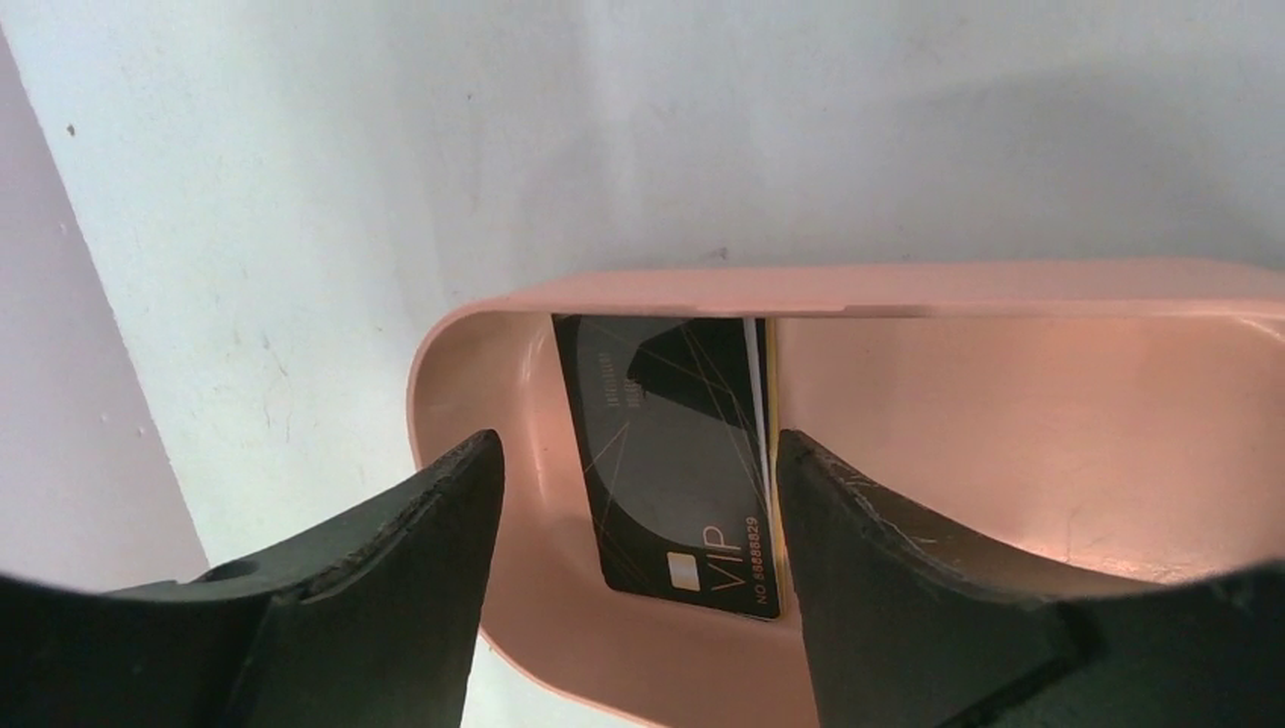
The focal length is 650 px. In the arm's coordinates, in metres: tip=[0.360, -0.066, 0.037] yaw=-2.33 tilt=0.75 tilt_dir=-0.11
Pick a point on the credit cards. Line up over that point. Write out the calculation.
Credit cards: at (675, 411)
Where the gripper would land: (673, 418)
Gap right in the image ≈ 0.000 m
Gap up in the image ≈ 0.001 m
Image right, in the arm's axes = (cos(yaw), sin(yaw)) = (cos(-2.33), sin(-2.33)) = (-0.688, -0.725)
Image up, in the arm's axes = (-sin(yaw), cos(yaw)) = (0.725, -0.688)
Move = gap right × image right + gap up × image up = 0.000 × (-0.688, -0.725) + 0.001 × (0.725, -0.688) = (0.001, -0.001) m
New position = tip + move = (0.360, -0.066) + (0.001, -0.001) = (0.361, -0.067) m
Distance to move = √(0.001² + (-0.001)²) = 0.001 m
Lined up to begin with (within 0.02 m)? 0.001 < 0.02, so yes
